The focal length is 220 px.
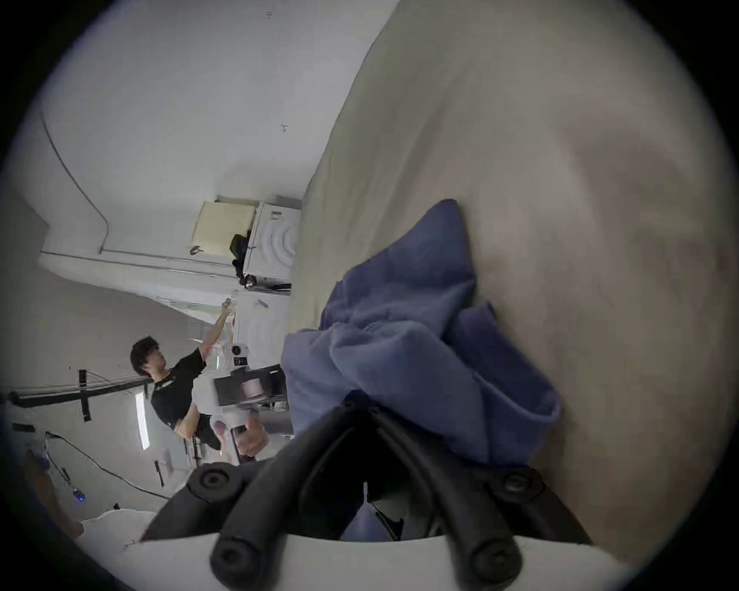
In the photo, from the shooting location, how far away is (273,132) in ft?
3.03

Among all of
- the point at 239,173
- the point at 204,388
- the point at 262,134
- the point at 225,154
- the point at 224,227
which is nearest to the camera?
the point at 204,388

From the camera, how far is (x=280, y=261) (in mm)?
1327

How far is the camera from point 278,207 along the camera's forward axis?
1413 mm

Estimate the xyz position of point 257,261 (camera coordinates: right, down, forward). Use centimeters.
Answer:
(-71.1, -21.8, 126.4)

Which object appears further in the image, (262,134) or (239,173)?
(239,173)

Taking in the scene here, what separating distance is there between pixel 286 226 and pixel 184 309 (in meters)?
2.62

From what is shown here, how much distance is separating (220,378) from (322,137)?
1.24 meters

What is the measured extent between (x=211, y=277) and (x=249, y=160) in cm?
131.9

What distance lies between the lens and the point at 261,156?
1082 mm

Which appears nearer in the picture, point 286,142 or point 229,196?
point 286,142

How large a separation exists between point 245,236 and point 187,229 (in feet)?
3.86

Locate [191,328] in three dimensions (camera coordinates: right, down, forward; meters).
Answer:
(-3.478, 0.636, 3.319)

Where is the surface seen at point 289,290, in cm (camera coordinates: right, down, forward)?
(-52.2, -3.6, 137.2)

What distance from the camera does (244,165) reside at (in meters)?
1.14

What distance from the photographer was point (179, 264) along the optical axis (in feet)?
5.62

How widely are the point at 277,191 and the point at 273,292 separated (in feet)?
2.56

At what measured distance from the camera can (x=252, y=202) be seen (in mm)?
1524

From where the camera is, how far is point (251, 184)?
1.32 m

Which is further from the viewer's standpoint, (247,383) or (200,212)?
(200,212)

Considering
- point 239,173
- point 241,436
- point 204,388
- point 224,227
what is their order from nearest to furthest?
point 204,388 < point 241,436 < point 239,173 < point 224,227

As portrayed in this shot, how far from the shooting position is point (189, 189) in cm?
123.0

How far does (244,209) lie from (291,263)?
644 millimetres
